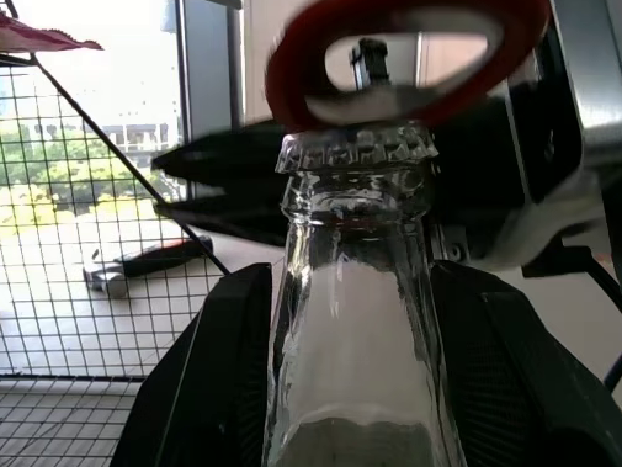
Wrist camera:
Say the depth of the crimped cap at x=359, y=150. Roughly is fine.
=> 8 centimetres
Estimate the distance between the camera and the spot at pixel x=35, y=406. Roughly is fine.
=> 29 centimetres
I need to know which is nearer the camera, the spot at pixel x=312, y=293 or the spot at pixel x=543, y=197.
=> the spot at pixel x=312, y=293
